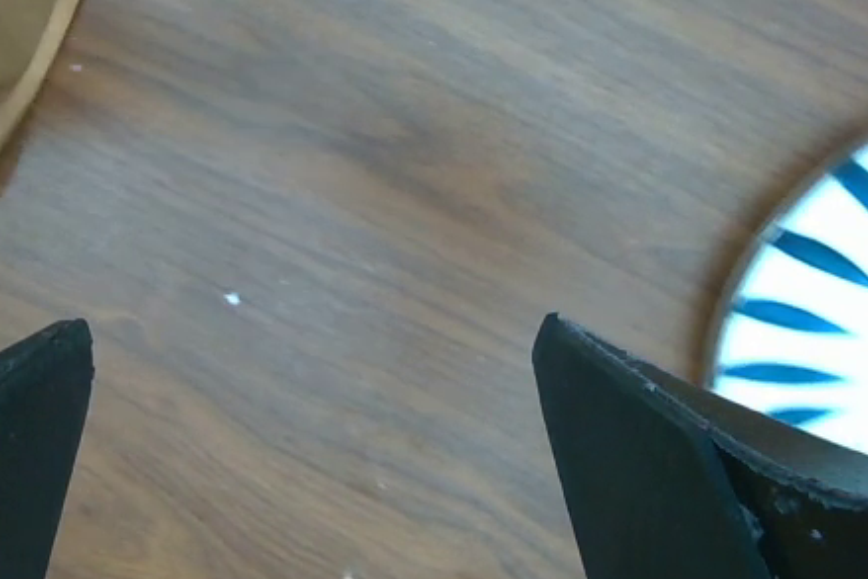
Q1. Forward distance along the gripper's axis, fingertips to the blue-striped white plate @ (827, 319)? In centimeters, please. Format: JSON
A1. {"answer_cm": 6.2}

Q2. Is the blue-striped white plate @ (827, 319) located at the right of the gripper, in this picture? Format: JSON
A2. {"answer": true}

